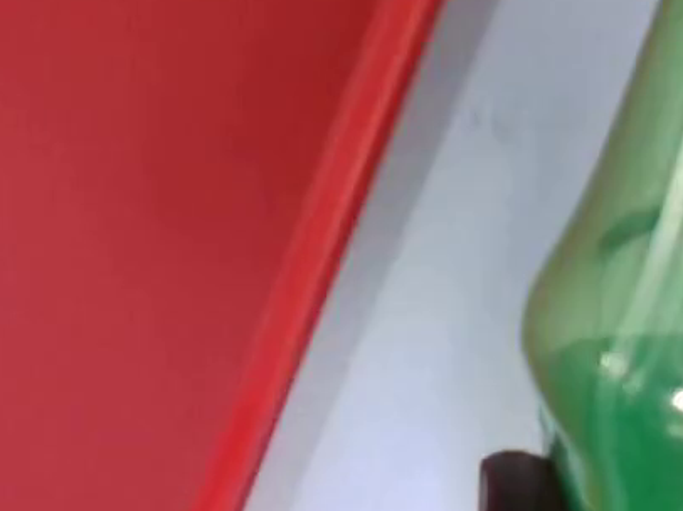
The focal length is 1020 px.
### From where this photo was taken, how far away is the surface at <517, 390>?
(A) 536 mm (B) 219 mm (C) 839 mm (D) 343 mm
(B) 219 mm

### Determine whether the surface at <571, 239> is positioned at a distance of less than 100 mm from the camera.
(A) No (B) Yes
(A) No

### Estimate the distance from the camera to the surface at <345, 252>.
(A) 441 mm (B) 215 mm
(B) 215 mm

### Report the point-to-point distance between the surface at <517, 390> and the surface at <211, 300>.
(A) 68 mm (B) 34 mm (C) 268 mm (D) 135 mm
(A) 68 mm

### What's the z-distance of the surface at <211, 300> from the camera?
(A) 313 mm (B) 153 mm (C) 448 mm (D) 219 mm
(D) 219 mm

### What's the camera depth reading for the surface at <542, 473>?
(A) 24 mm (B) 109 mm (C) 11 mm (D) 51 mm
(B) 109 mm

